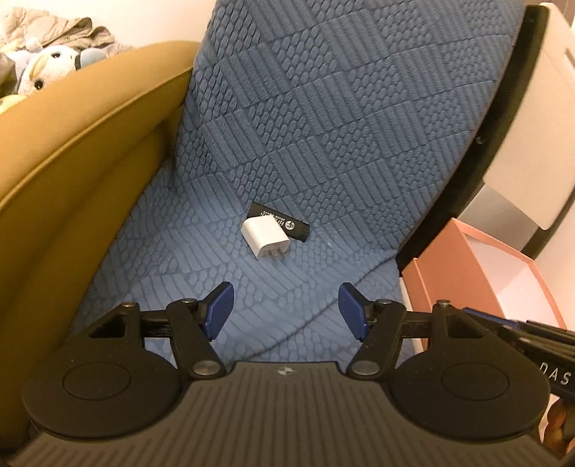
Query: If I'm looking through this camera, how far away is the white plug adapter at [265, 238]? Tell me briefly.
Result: Depth: 31 cm.
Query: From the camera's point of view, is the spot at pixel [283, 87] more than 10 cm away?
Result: Yes
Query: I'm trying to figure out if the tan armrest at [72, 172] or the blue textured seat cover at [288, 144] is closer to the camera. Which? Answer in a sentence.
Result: The tan armrest sits closer.
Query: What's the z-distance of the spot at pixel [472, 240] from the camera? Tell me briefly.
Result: Close to 34 cm.
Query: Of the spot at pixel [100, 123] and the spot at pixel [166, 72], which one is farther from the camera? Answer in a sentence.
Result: My answer is the spot at pixel [166, 72].
